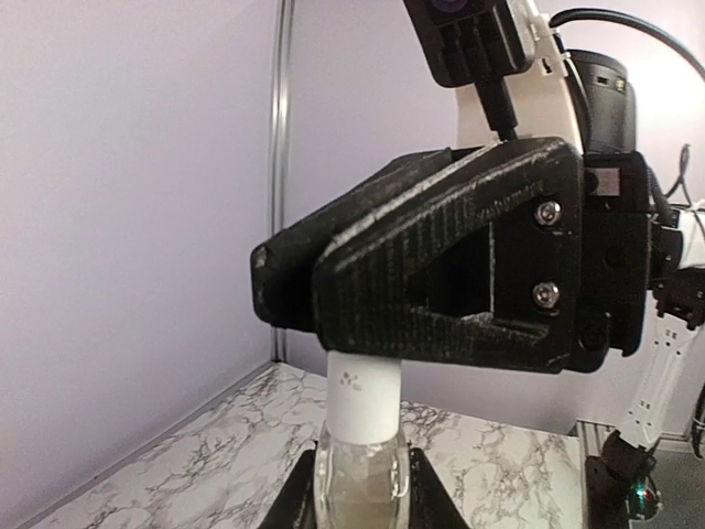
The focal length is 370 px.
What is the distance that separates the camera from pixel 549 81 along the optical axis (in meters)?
0.11

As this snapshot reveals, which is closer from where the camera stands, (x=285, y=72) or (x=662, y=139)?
(x=662, y=139)

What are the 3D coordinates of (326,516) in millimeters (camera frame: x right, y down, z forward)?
(-7, 49, 64)

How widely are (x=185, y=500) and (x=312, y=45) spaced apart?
89.1 centimetres

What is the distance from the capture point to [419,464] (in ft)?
0.25

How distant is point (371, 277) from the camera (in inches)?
2.54

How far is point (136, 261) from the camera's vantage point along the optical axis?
531 millimetres

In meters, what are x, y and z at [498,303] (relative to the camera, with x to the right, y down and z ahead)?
(0.039, 0.009, 0.099)

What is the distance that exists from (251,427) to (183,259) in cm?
33.5

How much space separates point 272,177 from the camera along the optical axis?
80.2 centimetres

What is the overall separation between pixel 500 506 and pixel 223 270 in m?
0.66

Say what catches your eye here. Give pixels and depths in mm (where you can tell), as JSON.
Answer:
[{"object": "clear glass polish bottle", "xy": [364, 479]}, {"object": "white cap", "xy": [364, 402], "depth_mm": 75}]

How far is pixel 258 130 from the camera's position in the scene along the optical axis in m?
0.74

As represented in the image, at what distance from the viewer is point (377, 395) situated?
2.96 inches

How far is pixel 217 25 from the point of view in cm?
56.3

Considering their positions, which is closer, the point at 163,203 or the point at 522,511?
the point at 522,511

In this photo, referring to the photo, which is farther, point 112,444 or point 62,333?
point 112,444
